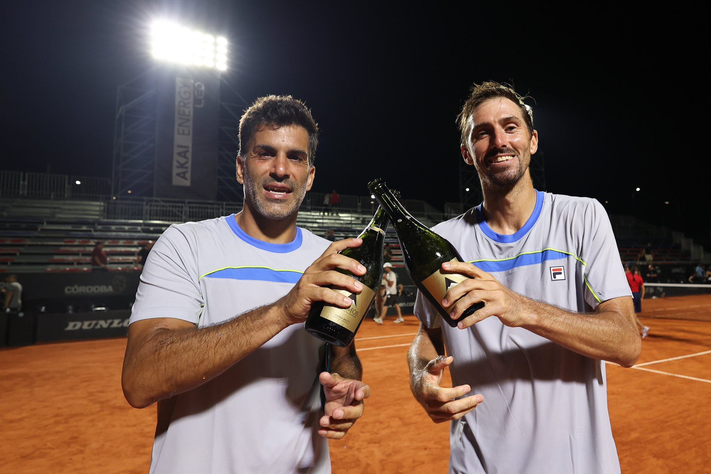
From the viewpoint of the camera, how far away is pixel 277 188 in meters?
1.78

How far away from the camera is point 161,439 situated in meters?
1.60

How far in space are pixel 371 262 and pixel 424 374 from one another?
0.51 meters

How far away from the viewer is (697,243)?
28.7m

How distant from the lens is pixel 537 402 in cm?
169

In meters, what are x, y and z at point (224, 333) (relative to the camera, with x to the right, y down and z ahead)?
(-0.42, 0.31, 1.28)

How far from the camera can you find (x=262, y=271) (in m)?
1.78

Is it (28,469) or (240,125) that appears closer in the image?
(240,125)

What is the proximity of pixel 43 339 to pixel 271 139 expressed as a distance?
1096 cm

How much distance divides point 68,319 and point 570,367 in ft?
37.7

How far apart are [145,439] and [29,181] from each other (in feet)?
67.1

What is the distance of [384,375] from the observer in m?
6.55

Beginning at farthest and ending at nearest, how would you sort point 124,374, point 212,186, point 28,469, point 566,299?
point 212,186
point 28,469
point 566,299
point 124,374

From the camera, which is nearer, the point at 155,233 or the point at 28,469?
the point at 28,469

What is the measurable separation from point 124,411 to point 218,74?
51.7 feet

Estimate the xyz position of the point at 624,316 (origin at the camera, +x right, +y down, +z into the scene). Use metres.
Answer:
(1.03, 0.30, 1.54)

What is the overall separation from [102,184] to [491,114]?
80.4 ft

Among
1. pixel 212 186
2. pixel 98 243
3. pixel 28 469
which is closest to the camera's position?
pixel 28 469

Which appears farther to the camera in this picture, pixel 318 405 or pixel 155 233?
pixel 155 233

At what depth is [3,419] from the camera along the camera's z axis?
15.9 feet

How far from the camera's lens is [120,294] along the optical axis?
35.7ft

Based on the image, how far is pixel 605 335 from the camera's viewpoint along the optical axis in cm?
142

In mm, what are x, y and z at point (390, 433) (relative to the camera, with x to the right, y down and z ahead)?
(373, 2100, 4312)
